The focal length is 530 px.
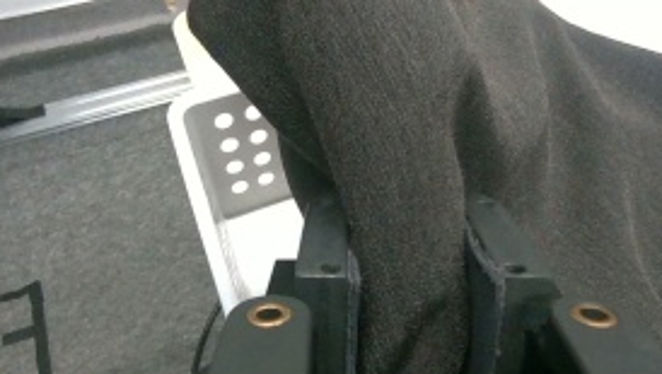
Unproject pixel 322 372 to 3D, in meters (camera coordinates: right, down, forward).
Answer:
(-0.001, 0.028, 0.079)

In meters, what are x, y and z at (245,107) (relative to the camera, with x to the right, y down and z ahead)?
(-0.040, -0.038, 0.252)

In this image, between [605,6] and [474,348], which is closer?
[474,348]

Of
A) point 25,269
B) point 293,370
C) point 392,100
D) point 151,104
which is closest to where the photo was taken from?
point 293,370

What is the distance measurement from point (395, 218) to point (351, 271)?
0.036 ft

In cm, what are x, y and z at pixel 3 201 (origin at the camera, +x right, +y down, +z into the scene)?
(-67.7, 3.1, 111.7)

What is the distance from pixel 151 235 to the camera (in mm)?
1057

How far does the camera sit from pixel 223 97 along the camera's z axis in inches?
9.61

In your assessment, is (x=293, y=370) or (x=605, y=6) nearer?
(x=293, y=370)

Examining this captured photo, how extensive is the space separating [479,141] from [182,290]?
3.089 feet

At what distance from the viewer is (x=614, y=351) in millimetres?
62

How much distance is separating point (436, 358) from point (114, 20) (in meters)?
1.55

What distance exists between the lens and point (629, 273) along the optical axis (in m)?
0.16

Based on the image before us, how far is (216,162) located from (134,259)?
83.7cm

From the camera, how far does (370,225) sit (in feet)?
0.28

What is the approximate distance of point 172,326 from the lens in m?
0.94

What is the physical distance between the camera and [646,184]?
6.97 inches

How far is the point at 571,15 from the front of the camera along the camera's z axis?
419mm

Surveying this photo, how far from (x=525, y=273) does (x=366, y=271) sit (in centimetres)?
2.5

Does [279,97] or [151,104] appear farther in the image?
[151,104]

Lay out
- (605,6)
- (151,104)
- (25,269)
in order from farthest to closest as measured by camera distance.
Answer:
(151,104)
(25,269)
(605,6)

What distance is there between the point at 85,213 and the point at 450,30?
1134 mm

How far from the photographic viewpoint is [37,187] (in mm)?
1138
